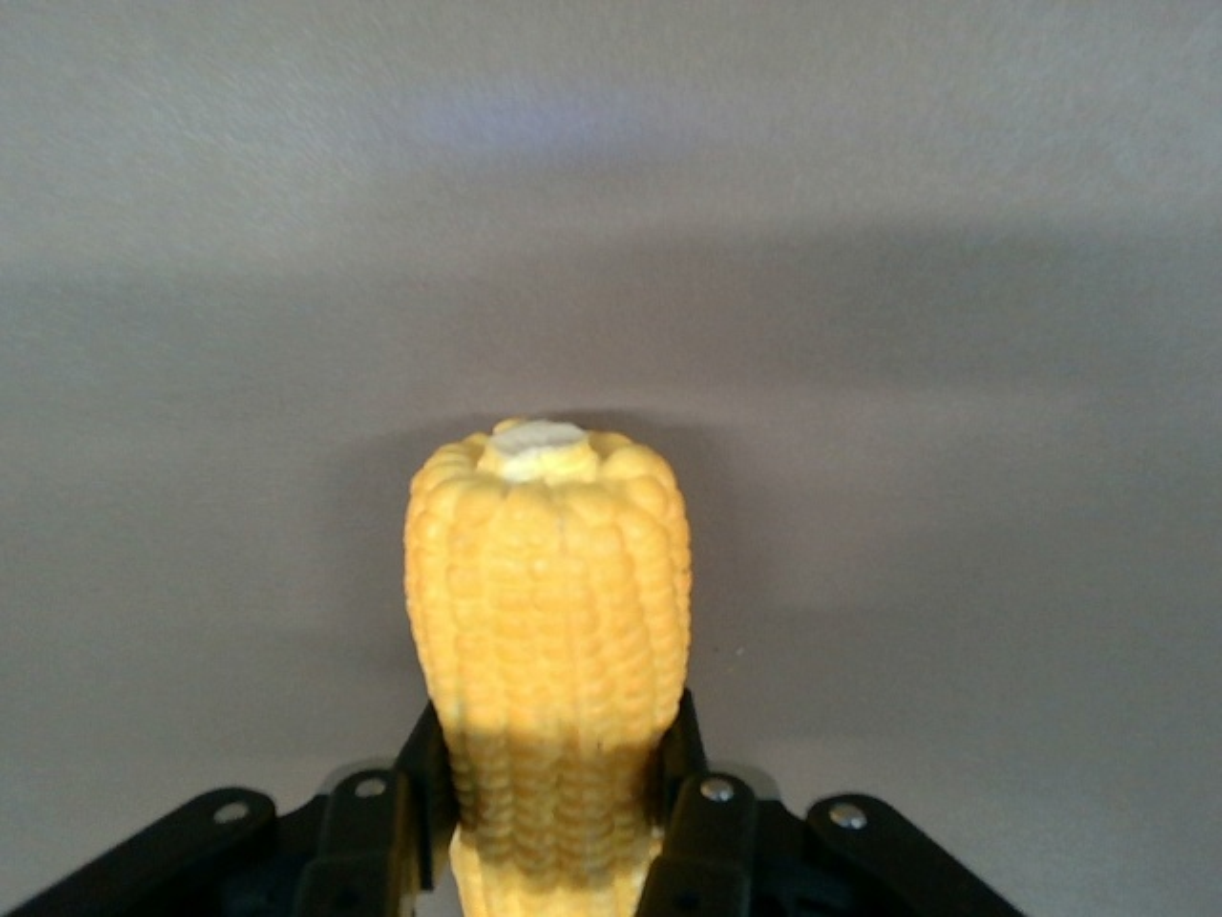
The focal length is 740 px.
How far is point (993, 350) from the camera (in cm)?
14.9
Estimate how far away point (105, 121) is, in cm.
13.7
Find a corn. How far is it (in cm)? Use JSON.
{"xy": [545, 535], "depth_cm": 11.5}
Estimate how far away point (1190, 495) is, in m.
0.158
